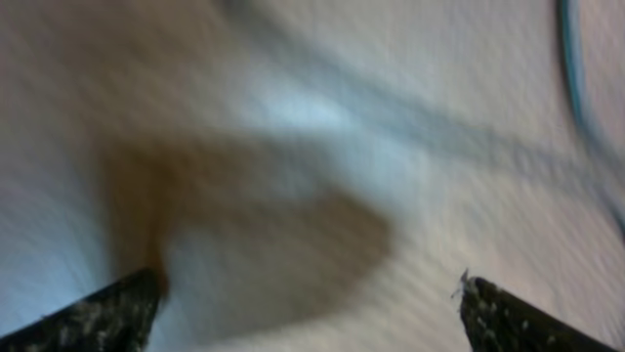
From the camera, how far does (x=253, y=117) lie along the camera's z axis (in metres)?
0.094

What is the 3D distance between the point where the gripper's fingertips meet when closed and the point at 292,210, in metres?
0.025

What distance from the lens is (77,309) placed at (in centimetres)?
6.7

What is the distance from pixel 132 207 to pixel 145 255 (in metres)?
0.016

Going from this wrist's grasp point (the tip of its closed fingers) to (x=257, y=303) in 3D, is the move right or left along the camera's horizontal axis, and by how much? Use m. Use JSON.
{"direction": "left", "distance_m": 0.018}

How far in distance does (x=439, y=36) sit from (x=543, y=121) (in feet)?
0.188

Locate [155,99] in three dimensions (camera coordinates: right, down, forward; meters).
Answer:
(-0.043, -0.021, 0.086)

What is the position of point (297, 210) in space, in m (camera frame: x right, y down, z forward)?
(-0.005, 0.011, 0.105)

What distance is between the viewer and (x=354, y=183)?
108 mm

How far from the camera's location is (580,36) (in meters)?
0.117

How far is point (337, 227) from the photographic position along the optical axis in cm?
11.0

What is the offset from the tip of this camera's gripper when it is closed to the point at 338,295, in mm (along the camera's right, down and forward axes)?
(10, 10, 22)

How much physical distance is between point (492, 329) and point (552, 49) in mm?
102

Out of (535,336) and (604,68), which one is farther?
(604,68)

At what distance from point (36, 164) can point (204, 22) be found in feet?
0.192

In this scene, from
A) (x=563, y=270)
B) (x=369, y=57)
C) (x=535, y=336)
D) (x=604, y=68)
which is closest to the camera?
(x=535, y=336)

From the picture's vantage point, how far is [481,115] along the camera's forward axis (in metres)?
0.114

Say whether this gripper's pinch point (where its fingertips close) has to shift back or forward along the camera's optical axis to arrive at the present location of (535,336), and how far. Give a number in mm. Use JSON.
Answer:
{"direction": "back", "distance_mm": 31}

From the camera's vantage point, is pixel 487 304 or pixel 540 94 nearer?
pixel 487 304

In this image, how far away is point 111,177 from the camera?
88 millimetres

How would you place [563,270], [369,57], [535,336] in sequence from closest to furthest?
[535,336] < [369,57] < [563,270]

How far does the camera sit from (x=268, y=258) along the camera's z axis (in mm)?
106

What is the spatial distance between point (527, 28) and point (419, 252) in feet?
0.292

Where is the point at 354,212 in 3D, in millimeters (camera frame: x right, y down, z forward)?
(14, 13, 110)

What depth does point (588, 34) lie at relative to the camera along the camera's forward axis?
0.118 metres

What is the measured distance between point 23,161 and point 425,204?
0.123 m
